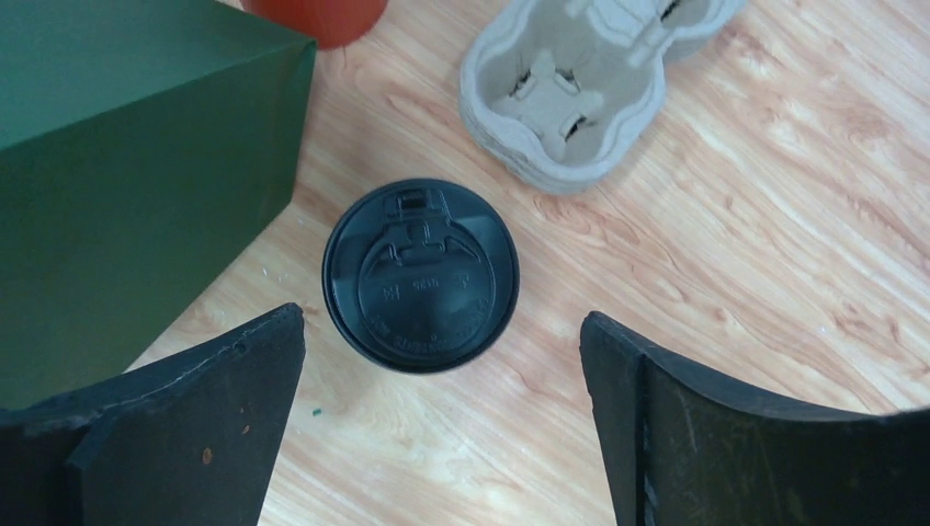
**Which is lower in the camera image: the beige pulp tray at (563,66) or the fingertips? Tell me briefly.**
The fingertips are lower in the camera image.

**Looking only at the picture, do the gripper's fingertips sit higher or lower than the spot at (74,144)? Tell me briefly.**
In the picture, the gripper's fingertips appear lower than the spot at (74,144).

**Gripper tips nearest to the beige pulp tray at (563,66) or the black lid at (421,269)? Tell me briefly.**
Pretty sure it's the black lid.

